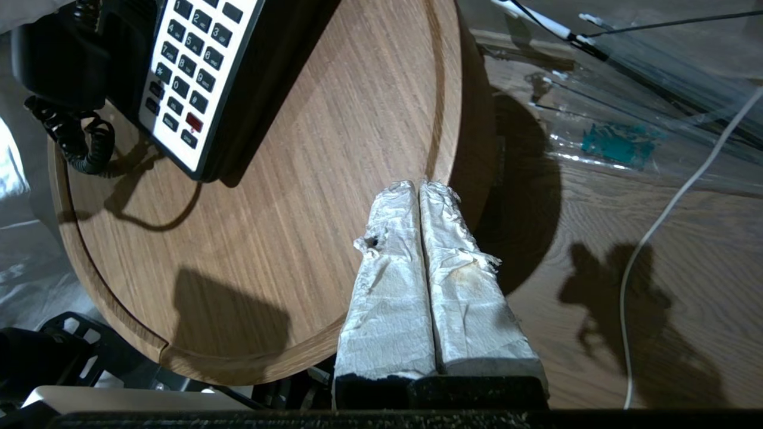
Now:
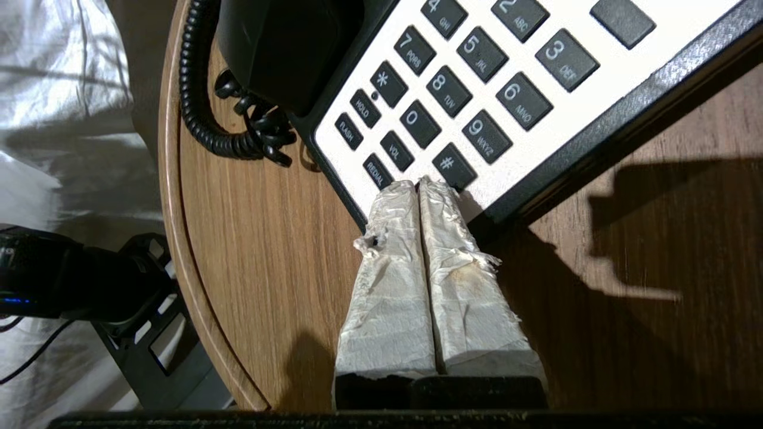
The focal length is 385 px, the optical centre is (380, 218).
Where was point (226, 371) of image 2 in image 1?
[129, 332]
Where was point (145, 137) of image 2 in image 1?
[46, 221]
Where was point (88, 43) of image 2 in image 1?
out of view
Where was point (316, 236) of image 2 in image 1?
[171, 200]
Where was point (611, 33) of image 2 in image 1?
[232, 15]
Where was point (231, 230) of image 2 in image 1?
[117, 229]
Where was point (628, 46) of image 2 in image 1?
[238, 18]
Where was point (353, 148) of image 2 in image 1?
[161, 116]
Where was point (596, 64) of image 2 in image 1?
[231, 29]
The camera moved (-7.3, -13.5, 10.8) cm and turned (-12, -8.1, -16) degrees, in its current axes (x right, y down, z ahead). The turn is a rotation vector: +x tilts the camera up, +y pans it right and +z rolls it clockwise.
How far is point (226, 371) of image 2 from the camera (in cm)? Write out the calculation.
Same point in image 1: (129, 332)
Lens distortion: small
With the camera's turn undone = (129, 332) rotated by (12, 8.1, 16) degrees = (196, 185)
Parallax in y = 185 - 371 = -186 px
Pixels from centre = 185 - 218 = -33 px
Depth = (focal length * move down - pixels from centre * move ahead) / parallax = (385 * (-13.5) - (-33) * 10.8) / (-186) = (-5197.5 - (-356.4)) / (-186) = -4841.1 / (-186) = 26.0 cm
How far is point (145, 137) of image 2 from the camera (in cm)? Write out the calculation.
Same point in image 1: (46, 221)
Lens distortion: small
With the camera's turn undone = (46, 221) rotated by (12, 8.1, 16) degrees = (141, 64)
Parallax in y = 64 - 137 = -73 px
Pixels from centre = 64 - 218 = -154 px
Depth = (focal length * move down - pixels from centre * move ahead) / parallax = (385 * (-13.5) - (-154) * 10.8) / (-73) = (-5197.5 - (-1663.2)) / (-73) = -3534.3 / (-73) = 48.4 cm
